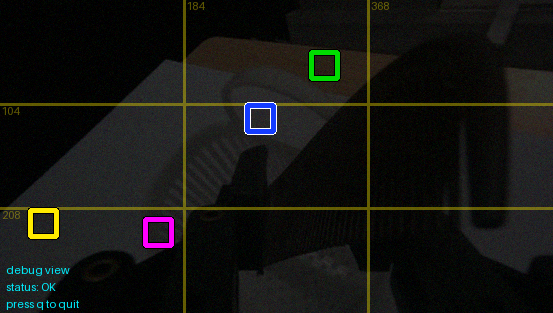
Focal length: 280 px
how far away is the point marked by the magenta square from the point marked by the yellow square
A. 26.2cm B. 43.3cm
A. 26.2cm
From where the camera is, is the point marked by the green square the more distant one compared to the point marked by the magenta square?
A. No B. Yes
B. Yes
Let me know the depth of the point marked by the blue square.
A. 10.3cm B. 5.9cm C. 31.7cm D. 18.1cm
C. 31.7cm
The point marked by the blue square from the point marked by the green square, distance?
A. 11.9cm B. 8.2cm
A. 11.9cm
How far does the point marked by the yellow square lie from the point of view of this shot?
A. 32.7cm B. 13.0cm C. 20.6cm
A. 32.7cm
